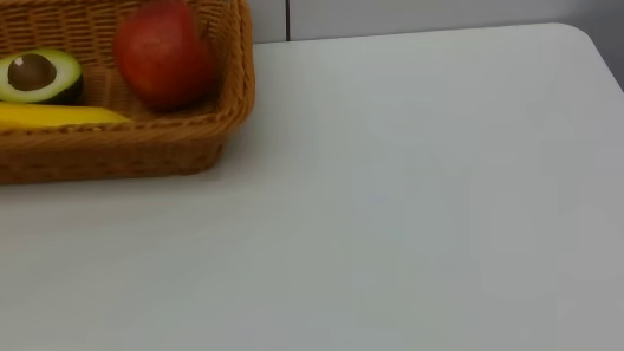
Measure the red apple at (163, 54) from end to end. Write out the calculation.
Real span ≈ 7.9 cm
Endpoints: (140, 8), (187, 103)
Span in pixels = sqrt((187 - 140)^2 + (103 - 8)^2) = 106 px
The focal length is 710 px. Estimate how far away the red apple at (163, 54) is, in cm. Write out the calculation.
Depth = focal length * real span / span in pixels = 710 * 7.9 / 106 = 52.9 cm
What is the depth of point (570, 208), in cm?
50.1
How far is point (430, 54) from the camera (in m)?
0.640
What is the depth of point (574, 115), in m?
0.571
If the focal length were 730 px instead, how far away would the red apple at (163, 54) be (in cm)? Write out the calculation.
Depth = focal length * real span / span in pixels = 730 * 7.9 / 106 = 54.4 cm
